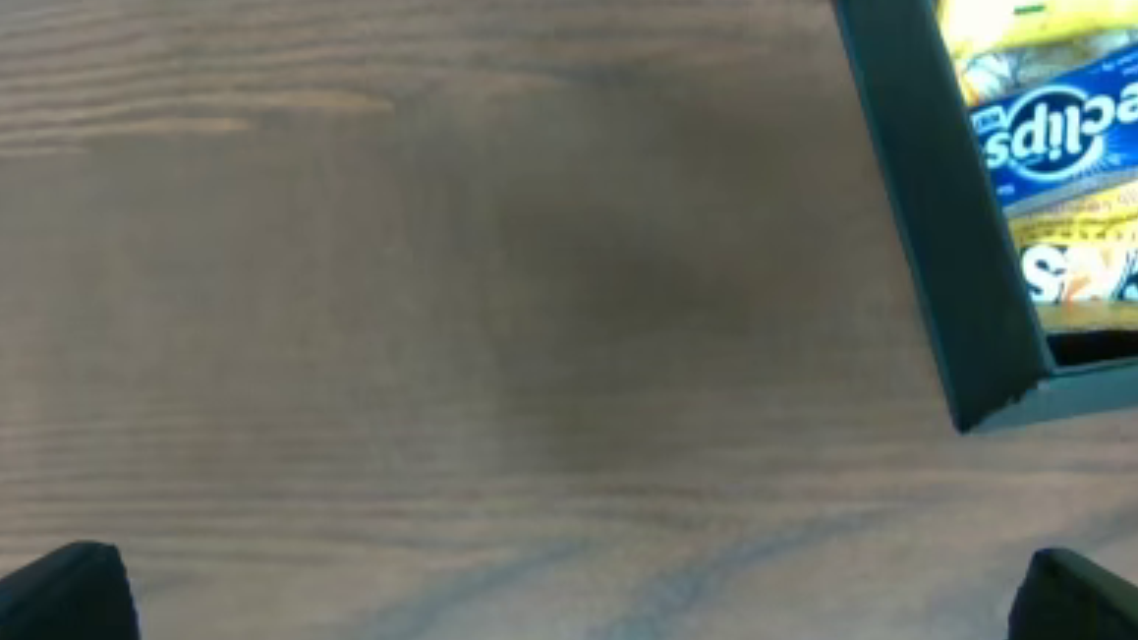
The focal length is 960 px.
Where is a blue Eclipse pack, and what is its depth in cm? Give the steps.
Pixel: (1089, 131)
Endpoints: (1071, 71), (1106, 187)
Span in pixels = √((1106 - 1071)² + (187 - 71)²) = 121 px
Real span ≈ 4.1 cm
Depth = focal length · real span / span in pixels = 960 · 4.1 / 121 = 32.5 cm
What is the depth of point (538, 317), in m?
0.363
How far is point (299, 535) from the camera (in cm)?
34.6
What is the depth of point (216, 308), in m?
0.381
